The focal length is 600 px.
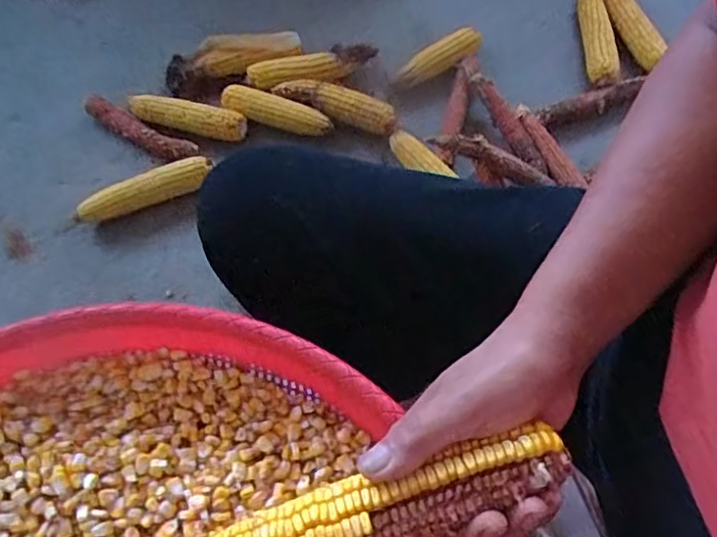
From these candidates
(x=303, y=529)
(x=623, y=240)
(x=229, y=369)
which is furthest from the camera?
(x=229, y=369)

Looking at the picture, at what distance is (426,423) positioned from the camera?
0.284 metres

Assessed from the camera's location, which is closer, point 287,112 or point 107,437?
point 107,437

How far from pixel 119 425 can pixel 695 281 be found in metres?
0.364

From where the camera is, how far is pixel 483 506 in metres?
0.285

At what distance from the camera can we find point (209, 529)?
1.186 feet

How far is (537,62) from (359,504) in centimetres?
99.9

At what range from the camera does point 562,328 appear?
304mm

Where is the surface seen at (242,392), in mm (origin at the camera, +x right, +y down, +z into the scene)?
(-78, 84, 407)

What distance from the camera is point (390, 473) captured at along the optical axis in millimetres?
281

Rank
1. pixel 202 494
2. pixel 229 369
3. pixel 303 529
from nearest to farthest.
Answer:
pixel 303 529 < pixel 202 494 < pixel 229 369

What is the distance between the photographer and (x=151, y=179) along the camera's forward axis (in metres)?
0.892

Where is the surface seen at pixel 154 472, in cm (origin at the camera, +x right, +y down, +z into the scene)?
(-12.7, 12.8, 37.7)

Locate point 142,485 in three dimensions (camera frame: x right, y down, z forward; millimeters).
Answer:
(-134, 135, 374)

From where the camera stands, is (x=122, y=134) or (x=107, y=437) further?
(x=122, y=134)

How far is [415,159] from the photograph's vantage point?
0.913 meters

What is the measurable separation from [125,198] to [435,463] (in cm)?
74.6

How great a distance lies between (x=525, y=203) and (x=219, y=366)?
24.2cm

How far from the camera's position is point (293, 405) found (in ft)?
1.325

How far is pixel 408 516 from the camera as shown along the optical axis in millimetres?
284

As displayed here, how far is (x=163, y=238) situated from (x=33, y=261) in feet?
0.695

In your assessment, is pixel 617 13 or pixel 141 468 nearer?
pixel 141 468

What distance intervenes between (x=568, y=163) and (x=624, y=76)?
0.196m
